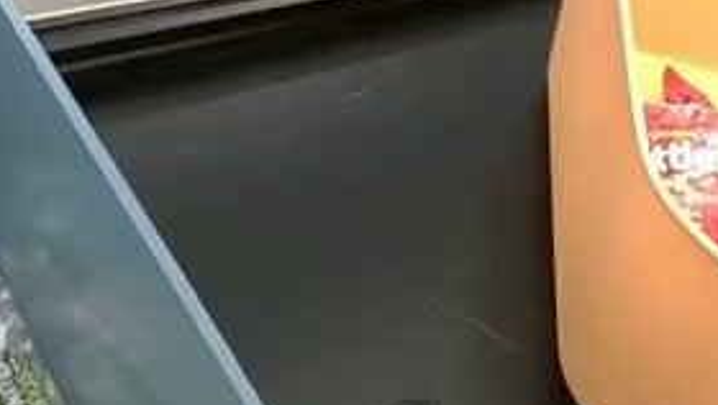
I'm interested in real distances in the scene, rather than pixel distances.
[INFO] line length the spot at (x=701, y=32) to the spot at (x=634, y=231): 24.4 cm
[INFO] the spot at (x=409, y=62) camera distance: 41.0 cm
[INFO] depth of the spot at (x=473, y=160): 37.3 cm
[INFO] larger camera distance the spot at (x=634, y=231) or the spot at (x=557, y=234): the spot at (x=557, y=234)
[INFO] the spot at (x=701, y=32) camera depth: 42.0 cm
[INFO] measured depth of the spot at (x=465, y=288): 32.5 cm
